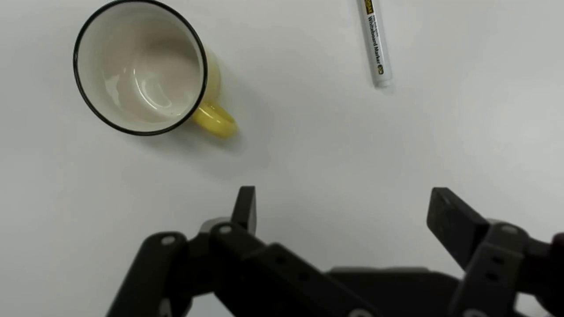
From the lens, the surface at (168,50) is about 300 mm away.
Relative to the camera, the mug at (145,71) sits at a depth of 302 mm.
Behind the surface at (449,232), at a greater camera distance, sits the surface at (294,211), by 199 mm.
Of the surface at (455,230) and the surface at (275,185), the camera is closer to the surface at (455,230).
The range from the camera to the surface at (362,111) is 323 mm.
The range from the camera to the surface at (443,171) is 338 mm.
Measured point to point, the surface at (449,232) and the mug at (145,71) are 282 mm apart.
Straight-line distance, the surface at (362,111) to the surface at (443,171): 107 mm.
